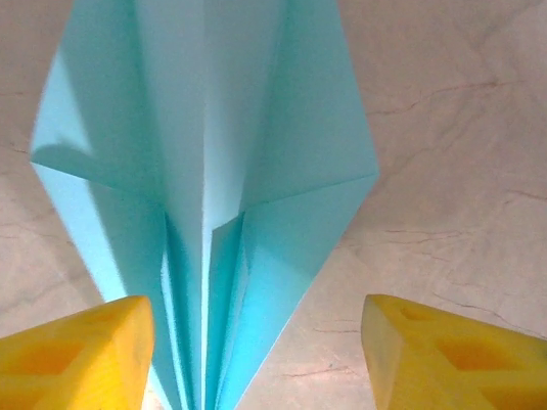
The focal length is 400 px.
Prompt: Is the paper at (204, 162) to the gripper's left or to its right? Use a full sentence.
Response: The paper is positioned to the gripper's left.

Prompt: Tell me how much farther the gripper must advance to line up with the paper. [inches] Use a full sentence.
Response: Counting only the direction the gripper points, the paper is ahead of the jaw tips by 1.7 in.

